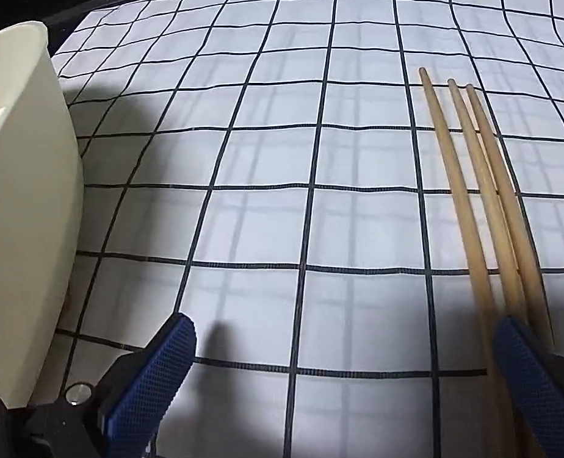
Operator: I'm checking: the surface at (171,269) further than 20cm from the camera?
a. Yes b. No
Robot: b
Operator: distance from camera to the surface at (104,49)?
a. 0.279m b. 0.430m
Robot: a
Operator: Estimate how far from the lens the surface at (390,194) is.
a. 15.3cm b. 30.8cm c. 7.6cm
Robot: a
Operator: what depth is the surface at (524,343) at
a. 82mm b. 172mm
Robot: a
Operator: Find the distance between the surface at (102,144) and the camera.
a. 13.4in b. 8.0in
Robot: b
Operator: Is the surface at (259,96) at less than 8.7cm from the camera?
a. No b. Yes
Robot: a
